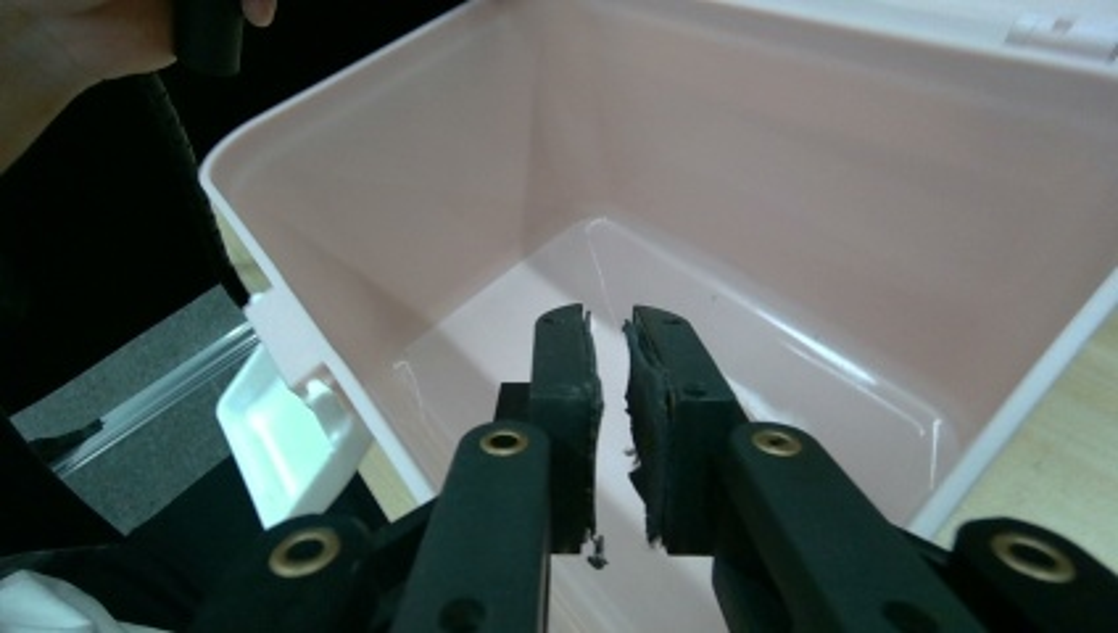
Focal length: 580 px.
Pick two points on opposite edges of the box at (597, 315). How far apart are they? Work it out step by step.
Actual span ≈ 15.7 cm
Edges: (249, 315), (1103, 315)
Span in pixels = 1103 - 249 = 854 px
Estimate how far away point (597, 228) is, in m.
0.306
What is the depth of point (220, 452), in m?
1.097
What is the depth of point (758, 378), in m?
0.228
